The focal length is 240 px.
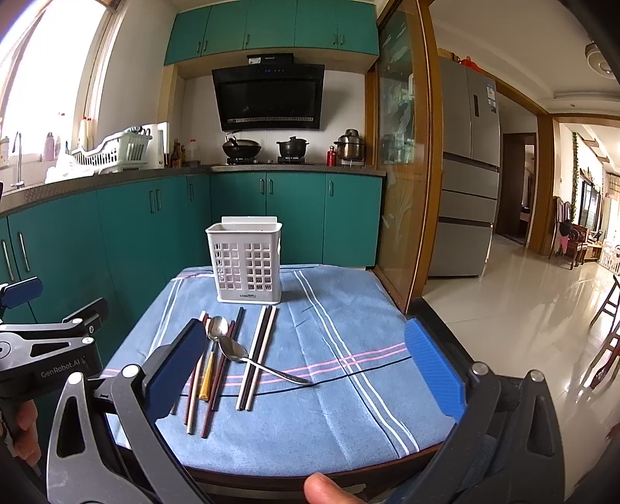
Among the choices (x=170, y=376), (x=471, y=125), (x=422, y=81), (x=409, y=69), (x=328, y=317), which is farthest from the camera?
(x=471, y=125)

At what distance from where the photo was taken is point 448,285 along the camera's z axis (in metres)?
1.678

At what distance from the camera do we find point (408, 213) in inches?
51.69

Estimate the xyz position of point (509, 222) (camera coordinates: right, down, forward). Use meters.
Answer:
(3.915, -0.568, 3.353)

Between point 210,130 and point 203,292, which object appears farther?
point 210,130

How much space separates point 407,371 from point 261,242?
338 millimetres

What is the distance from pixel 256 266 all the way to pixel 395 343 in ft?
0.977

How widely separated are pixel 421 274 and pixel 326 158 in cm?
134.6

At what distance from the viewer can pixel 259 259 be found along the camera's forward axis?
455mm

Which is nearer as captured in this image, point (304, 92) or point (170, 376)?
point (170, 376)

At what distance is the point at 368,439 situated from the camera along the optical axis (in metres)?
0.204

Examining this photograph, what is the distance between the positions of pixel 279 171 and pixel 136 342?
1.483 metres

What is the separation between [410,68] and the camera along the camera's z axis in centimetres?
105.3

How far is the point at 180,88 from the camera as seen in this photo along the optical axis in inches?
64.70

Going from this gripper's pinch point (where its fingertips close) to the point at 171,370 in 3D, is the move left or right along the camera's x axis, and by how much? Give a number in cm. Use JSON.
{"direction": "left", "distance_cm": 5.3}

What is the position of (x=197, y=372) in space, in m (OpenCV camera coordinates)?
(-0.160, 0.176, 0.289)

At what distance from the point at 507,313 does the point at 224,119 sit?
110.23 inches

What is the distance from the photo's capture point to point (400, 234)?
144.5 cm

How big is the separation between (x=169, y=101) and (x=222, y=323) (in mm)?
1997

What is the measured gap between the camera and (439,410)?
0.227 meters

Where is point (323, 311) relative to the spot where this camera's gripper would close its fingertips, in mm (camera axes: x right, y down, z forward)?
(32, 83, 341)

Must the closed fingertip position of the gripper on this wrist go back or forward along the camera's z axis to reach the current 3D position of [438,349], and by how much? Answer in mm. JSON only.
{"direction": "back", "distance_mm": 52}

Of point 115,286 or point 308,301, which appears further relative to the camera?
point 115,286

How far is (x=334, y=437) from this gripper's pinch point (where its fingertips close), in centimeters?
19.6

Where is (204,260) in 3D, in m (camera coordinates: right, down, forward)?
(-0.732, 0.061, 1.594)

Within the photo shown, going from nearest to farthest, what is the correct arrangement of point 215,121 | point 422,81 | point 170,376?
point 170,376, point 422,81, point 215,121

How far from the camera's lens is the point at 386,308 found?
47.9 cm
